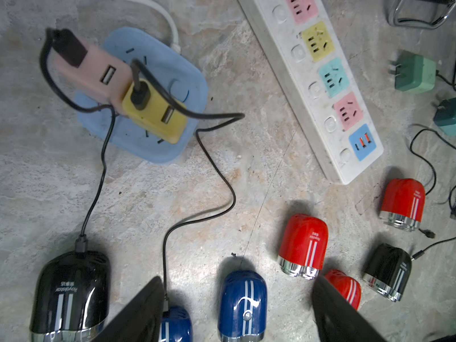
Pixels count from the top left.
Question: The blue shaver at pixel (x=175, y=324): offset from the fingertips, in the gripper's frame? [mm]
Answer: The TCP reaches the blue shaver at pixel (x=175, y=324) after a tool-frame translation of 64 mm to the left, 127 mm down and 47 mm forward.

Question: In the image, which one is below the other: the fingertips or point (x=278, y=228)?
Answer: The fingertips appear below point (x=278, y=228) in the image.

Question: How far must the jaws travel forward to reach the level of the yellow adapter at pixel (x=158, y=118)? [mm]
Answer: About 76 mm, forward only.

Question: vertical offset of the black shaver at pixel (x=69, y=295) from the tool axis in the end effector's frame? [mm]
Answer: The up/down move of the end effector in its own frame that lines it up with the black shaver at pixel (x=69, y=295) is 71 mm down.

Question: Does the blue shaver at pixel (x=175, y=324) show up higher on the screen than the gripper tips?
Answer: No.

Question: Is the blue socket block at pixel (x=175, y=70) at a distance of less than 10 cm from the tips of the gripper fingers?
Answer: no

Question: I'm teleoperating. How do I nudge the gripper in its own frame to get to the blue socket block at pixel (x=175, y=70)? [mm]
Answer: The TCP reaches the blue socket block at pixel (x=175, y=70) after a tool-frame translation of 59 mm to the left, 89 mm up and 142 mm forward.

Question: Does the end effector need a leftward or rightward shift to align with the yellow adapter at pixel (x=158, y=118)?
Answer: Easy: left.

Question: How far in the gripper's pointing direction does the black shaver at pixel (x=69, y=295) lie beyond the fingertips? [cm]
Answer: Around 4.0 cm forward.

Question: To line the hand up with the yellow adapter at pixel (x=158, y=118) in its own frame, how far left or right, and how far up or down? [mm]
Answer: Aligning the claw with the yellow adapter at pixel (x=158, y=118) in the tool frame takes 57 mm to the left and 60 mm up.

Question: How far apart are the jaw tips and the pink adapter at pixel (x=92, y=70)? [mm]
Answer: 150 mm.

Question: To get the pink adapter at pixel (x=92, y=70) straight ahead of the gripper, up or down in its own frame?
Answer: In the gripper's own frame, the vertical direction toward the pink adapter at pixel (x=92, y=70) is up.

